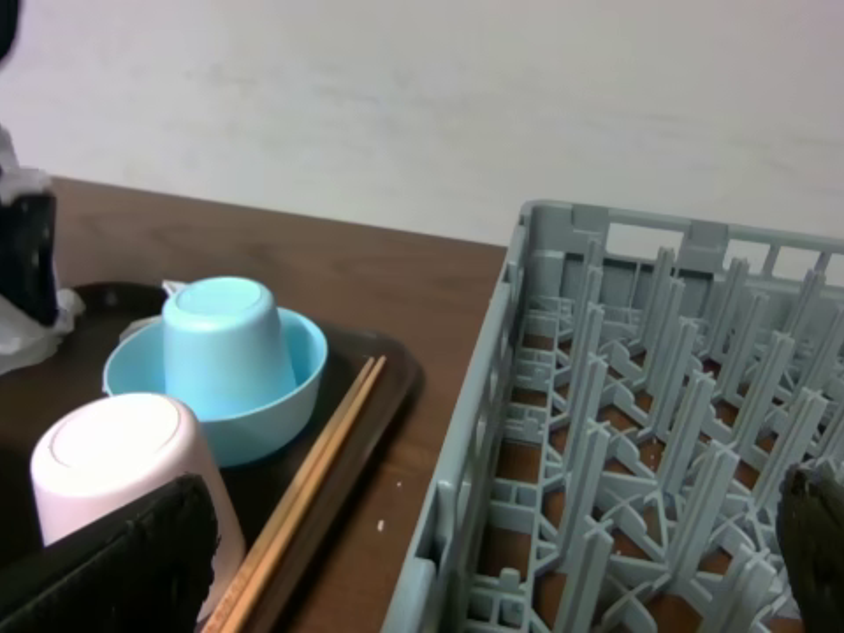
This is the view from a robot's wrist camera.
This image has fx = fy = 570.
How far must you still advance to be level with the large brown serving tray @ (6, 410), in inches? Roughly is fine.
8 in along the approach axis.
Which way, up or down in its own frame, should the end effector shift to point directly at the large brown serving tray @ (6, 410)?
You'd move down.
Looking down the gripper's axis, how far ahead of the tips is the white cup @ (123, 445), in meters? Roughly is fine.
Still 0.10 m.
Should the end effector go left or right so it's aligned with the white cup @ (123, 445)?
I'd say left.
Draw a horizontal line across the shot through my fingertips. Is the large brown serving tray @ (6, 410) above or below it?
The large brown serving tray @ (6, 410) appears above the fingertips in the shot.
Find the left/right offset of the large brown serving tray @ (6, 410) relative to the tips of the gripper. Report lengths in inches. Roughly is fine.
11 in to the left, approximately.
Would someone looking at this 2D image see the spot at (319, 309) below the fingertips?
No.
